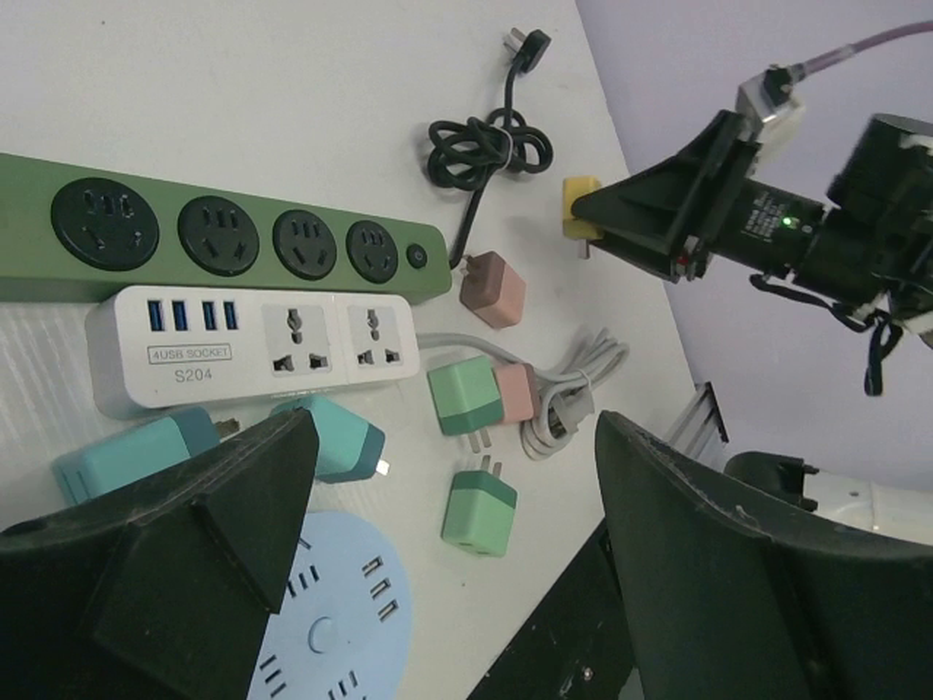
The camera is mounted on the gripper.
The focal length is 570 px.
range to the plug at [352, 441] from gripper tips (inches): 5.2
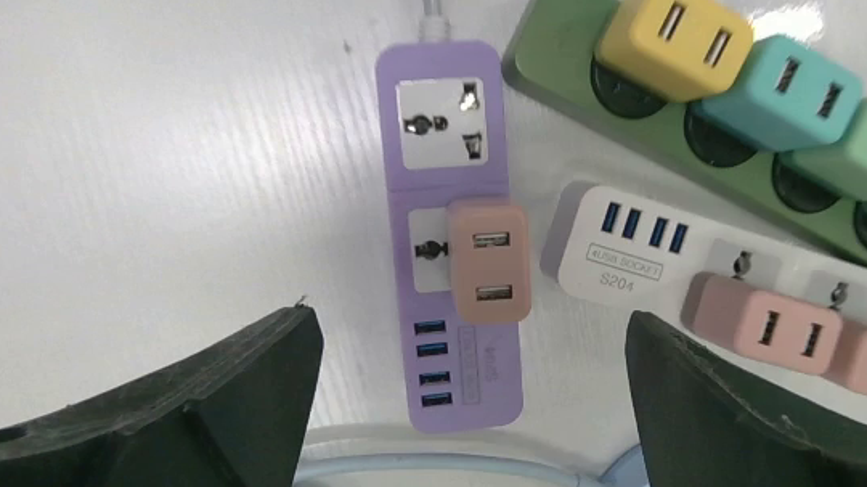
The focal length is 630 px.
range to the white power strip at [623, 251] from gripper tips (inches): 5.0
